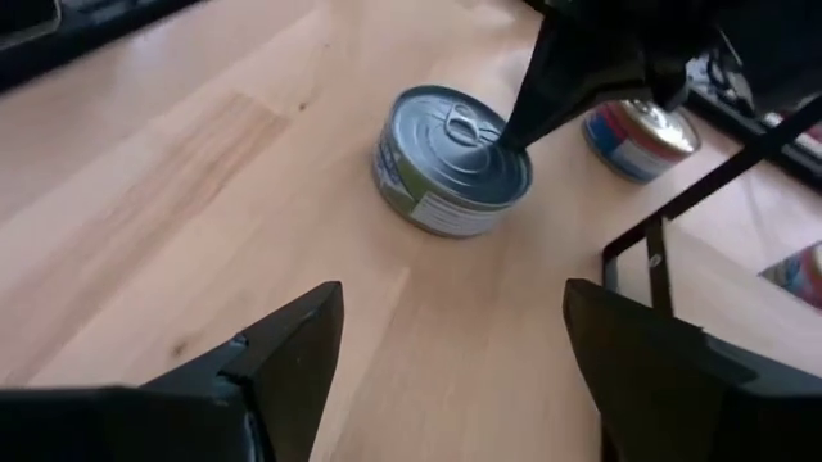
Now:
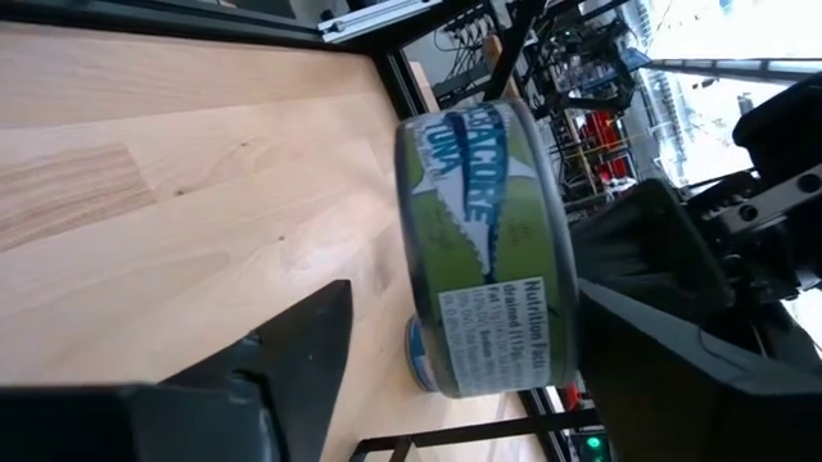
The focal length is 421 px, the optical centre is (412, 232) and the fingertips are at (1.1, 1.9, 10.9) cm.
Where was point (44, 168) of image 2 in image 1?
[195, 133]
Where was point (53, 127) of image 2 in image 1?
[180, 102]
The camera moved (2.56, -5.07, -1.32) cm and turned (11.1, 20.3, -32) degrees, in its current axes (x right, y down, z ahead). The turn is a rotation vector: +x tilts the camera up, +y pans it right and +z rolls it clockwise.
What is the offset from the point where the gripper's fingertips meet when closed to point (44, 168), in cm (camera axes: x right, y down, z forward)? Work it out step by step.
Match in image 1: (195, 133)
Lens distortion: small
Corrected for the turn = (195, 133) rotated by (-11.1, -20.3, 32) degrees = (77, 35)
Shift in y = 35 - 168 = -133 px
Pixels from centre = 35 - 232 = -197 px
Depth = (focal length * move down - pixels from centre * move ahead) / shift = (421 * (-5.07) - (-197) * (-1.32)) / (-133) = (-2134.47 - 260.04) / (-133) = -2394.51 / (-133) = 18.0 cm
Right of the camera ≈ -16.0 cm
Down from the camera ≈ -2.7 cm
Offset = (right, down, depth) - fingertips = (-16.0, -2.7, 18.0) - (1.1, 1.9, 10.9) = (-17.1, -4.6, 7.1) cm
If I closed now, would that point be between the fingertips? no
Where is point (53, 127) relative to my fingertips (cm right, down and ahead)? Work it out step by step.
Match in image 1: (180, 102)
Lens distortion: small
Corrected for the turn = (180, 102) rotated by (-11.1, -20.3, 32) degrees = (84, -2)
Shift in y = -2 - 127 = -129 px
Pixels from centre = -2 - 232 = -234 px
Depth = (focal length * move down - pixels from centre * move ahead) / shift = (421 * (-5.07) - (-234) * (-1.32)) / (-129) = (-2134.47 - 308.88) / (-129) = -2443.35 / (-129) = 18.9 cm
Right of the camera ≈ -16.3 cm
Down from the camera ≈ -4.8 cm
Offset = (right, down, depth) - fingertips = (-16.3, -4.8, 18.9) - (1.1, 1.9, 10.9) = (-17.4, -6.7, 8.0) cm
If I closed now, would that point be between the fingertips? no
